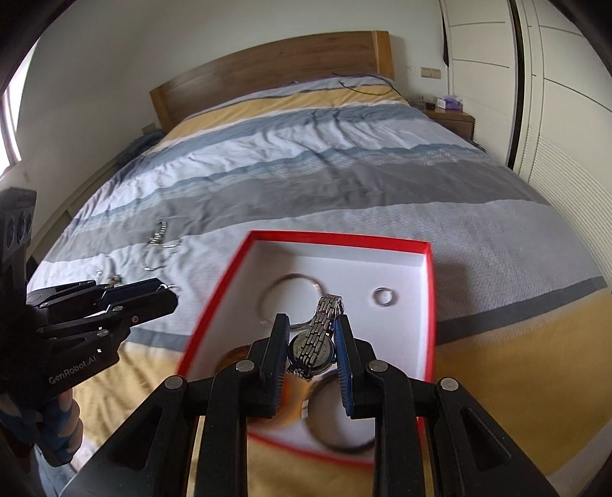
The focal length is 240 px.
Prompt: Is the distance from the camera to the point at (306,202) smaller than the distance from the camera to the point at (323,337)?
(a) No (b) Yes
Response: a

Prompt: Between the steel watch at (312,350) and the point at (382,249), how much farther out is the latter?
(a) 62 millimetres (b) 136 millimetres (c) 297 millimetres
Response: b

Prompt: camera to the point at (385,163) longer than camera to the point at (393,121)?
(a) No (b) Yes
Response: a

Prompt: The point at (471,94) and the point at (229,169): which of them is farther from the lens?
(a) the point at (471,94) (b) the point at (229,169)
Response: a

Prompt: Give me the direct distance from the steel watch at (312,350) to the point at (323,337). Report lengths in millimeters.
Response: 8 millimetres

